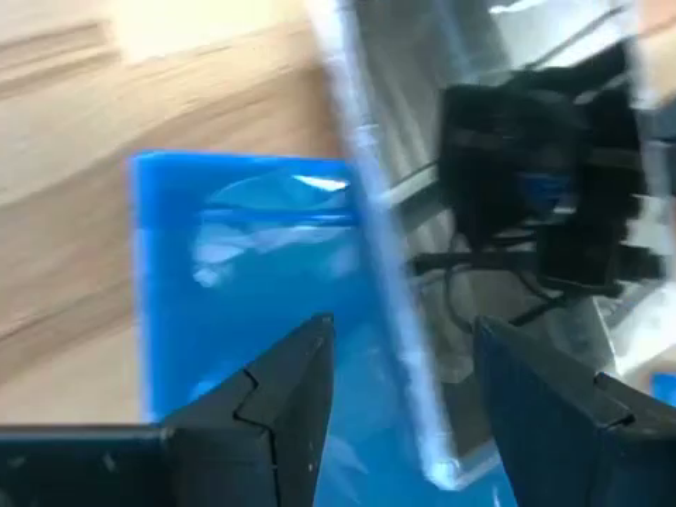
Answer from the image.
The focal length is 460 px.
Prompt: what is distance of point (179, 65) to the camera
I need it in m.
Response: approximately 0.130 meters

Prompt: Measure how far point (280, 416) and point (179, 65) are from each other. I need it in m.
Response: approximately 0.108 meters

Prompt: Camera-to-point (645, 48) range in m?
Response: approximately 0.216 meters

Prompt: Using depth, how far is point (489, 355) from point (31, 79) in m?
Response: approximately 0.126 meters

Prompt: what is distance between point (645, 48) and point (513, 373)
I need it in m.
Response: approximately 0.220 meters

